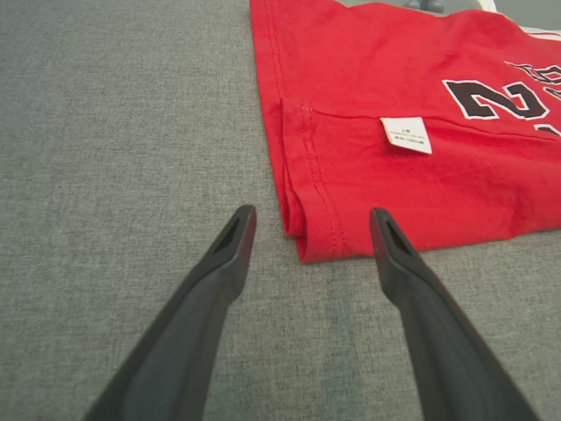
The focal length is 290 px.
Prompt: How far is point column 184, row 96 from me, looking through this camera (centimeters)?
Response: Roughly 17.6 centimeters

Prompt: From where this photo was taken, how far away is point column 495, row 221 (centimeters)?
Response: Roughly 14.7 centimeters

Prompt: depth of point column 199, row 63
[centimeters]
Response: Roughly 19.1 centimeters

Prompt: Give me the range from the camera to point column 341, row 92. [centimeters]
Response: Roughly 18.4 centimeters

